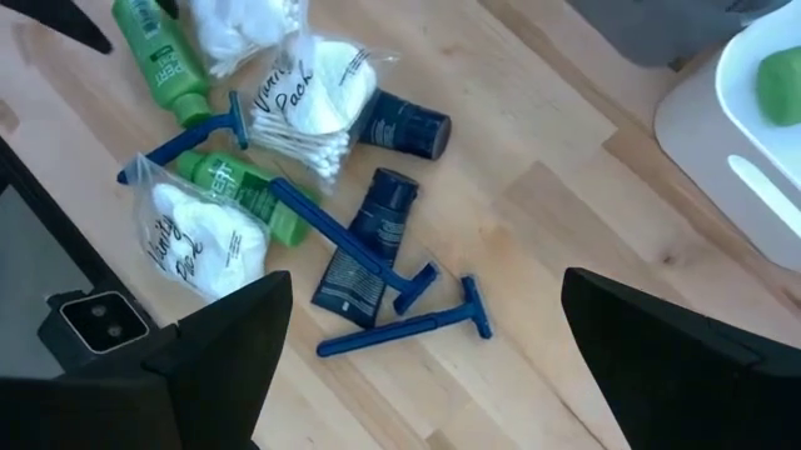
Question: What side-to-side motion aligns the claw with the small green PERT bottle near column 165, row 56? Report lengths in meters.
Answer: Lining my fingers up with the small green PERT bottle near column 165, row 56 takes a sideways move of 0.165 meters left.

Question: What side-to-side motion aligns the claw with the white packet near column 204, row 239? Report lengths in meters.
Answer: Lining my fingers up with the white packet near column 204, row 239 takes a sideways move of 0.129 meters left.

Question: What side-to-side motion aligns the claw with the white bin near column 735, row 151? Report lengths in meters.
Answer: Lining my fingers up with the white bin near column 735, row 151 takes a sideways move of 0.130 meters right.

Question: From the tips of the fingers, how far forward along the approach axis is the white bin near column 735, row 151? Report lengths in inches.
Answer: In the pointing direction, the distance still to close between the jaws and the white bin near column 735, row 151 is 2.9 inches.

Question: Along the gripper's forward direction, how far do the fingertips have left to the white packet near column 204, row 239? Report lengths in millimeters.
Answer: Ignoring sideways offset, the white packet near column 204, row 239 is ahead of the fingertips along the gripper's axis by 132 millimeters.

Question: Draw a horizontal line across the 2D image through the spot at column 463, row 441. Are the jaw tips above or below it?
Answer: In the 2D image, the jaw tips are above the spot at column 463, row 441.

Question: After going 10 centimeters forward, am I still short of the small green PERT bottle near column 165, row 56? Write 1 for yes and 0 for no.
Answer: 1

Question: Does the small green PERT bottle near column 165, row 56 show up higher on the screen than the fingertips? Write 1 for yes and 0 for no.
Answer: 1.

